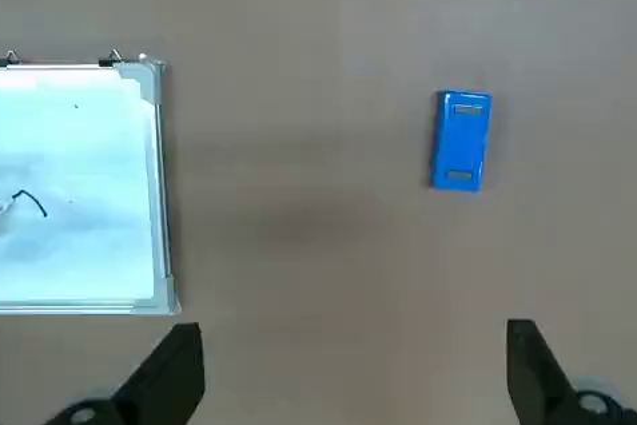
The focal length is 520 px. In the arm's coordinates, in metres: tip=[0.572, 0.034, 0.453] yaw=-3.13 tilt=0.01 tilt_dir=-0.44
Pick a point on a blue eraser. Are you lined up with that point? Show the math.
Blue eraser: pixel (461, 110)
Where the gripper would land: (385, 147)
Gap right in the picture ~ 0.083 m
Gap up in the picture ~ 0.044 m
Picture right, in the arm's axes = (cos(yaw), sin(yaw)) = (cos(-3.13), sin(-3.13)) = (-1.000, -0.012)
Picture up, in the arm's axes = (-sin(yaw), cos(yaw)) = (0.012, -1.000)
Move = gap right * picture right + gap up * picture up = 0.083 * (-1.000, -0.012) + 0.044 * (0.012, -1.000) = (-0.082, -0.045) m
New position = tip + move = (0.572, 0.034) + (-0.082, -0.045) = (0.490, -0.011) m
Length of the move = sqrt((-0.082)**2 + (-0.045)**2) = 0.094 m
Lined up (within 0.02 m)? 0.094 >= 0.02, so no
